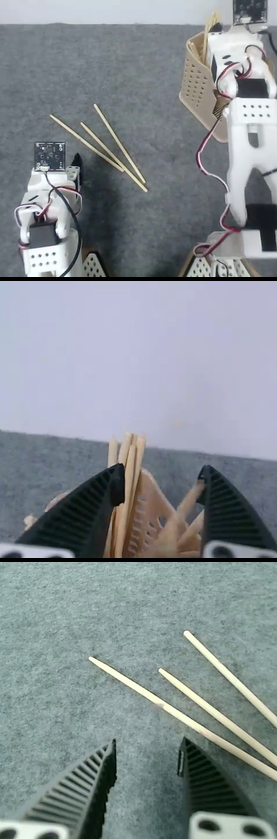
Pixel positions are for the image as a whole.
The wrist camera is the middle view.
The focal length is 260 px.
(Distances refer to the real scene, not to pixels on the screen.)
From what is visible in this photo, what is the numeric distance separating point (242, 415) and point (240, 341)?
116 mm

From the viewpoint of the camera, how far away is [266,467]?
1.308ft

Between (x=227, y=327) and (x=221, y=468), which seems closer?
(x=227, y=327)

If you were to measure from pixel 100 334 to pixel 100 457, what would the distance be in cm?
17.3

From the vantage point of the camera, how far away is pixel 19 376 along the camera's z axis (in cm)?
35.4

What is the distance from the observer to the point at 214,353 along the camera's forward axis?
307mm

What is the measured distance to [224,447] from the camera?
1.347 ft

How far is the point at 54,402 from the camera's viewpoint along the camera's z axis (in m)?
0.381

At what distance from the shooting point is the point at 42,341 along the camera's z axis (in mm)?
317

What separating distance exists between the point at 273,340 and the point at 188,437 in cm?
17.9

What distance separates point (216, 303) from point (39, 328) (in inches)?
7.79

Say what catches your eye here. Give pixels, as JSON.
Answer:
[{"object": "basket", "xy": [142, 526]}]

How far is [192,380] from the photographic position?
335 mm

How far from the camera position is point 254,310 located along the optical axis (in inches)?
10.62

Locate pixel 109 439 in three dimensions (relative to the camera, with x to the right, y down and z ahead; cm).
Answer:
(-4.7, 3.2, 42.0)

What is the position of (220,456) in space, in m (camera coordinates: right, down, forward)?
(0.128, 0.058, 0.406)

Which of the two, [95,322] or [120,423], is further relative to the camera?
[120,423]

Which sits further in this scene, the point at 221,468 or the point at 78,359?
the point at 221,468
